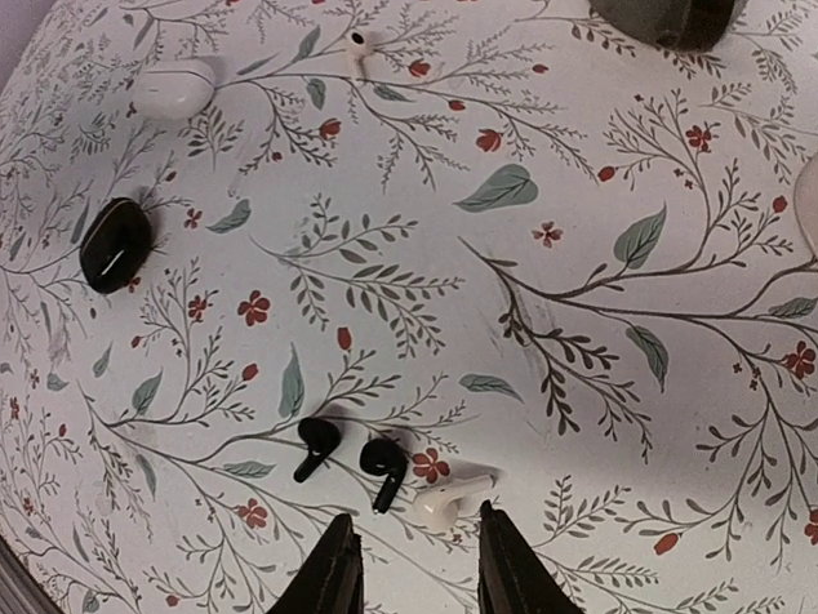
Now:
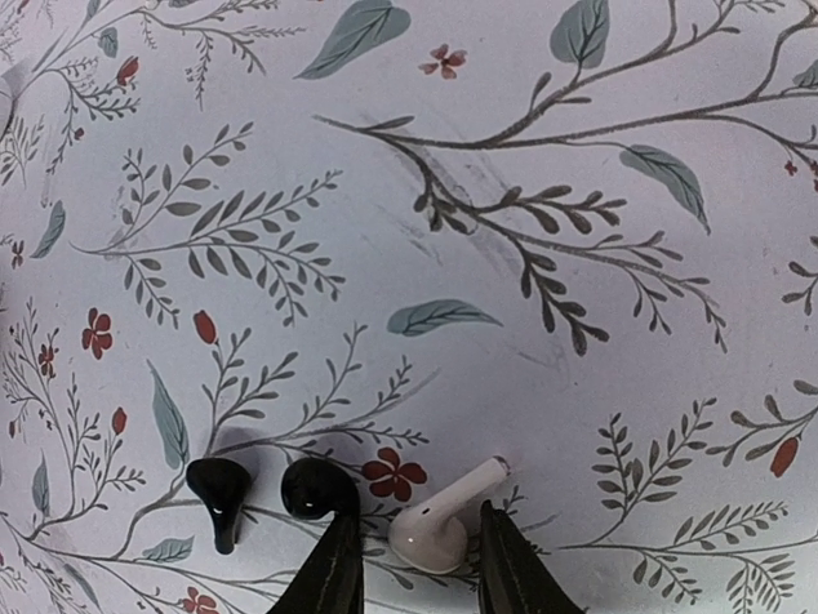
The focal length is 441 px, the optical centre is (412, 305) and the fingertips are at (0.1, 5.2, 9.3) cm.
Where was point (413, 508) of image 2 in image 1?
[434, 489]
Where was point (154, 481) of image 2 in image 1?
[261, 420]
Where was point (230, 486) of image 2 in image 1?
[328, 440]
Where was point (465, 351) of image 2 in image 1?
[497, 410]
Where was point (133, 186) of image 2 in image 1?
[317, 222]
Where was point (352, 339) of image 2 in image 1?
[437, 380]
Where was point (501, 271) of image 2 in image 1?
[533, 373]
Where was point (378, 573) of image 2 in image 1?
[395, 523]
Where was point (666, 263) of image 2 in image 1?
[628, 401]
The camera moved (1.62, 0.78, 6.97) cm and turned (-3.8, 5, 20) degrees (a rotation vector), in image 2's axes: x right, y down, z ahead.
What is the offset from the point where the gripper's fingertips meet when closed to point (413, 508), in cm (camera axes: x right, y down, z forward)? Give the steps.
Match in image 1: (434, 489)
Lens distortion: small
Without the rotation = (434, 489) rotated by (3.8, -5, -20) degrees = (451, 444)
Disparity in y = 444 − 508 = -64 px
Pixels from centre = 444 − 305 = 139 px
Depth = (focal length × move down − pixels from centre × move ahead) / disparity = (441 × 0.78 − 139 × 6.97) / (-64) = (343.98 − 968.83) / (-64) = -624.85 / (-64) = 9.8 cm
Right of the camera ≈ 0.0 cm
Down from the camera ≈ 4.9 cm
From the fingertips = (right, down, depth) − fingertips = (0.0, 4.9, 9.8) − (0.1, 5.2, 9.3) = (-0.1, -0.3, 0.5) cm
If I closed now, would that point be between the fingertips? maybe
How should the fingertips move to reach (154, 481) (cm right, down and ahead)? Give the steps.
Match in image 1: (261, 420)
Lens distortion: too large to triangulate
Estimated depth ≈ 11.3 cm
Right of the camera ≈ -8.0 cm
Down from the camera ≈ 5.5 cm
From the fingertips = (right, down, depth) − fingertips = (-8.0, 5.5, 11.3) − (0.1, 5.2, 9.3) = (-8.1, 0.3, 2.0) cm
If I closed now, would that point be between the fingertips? no
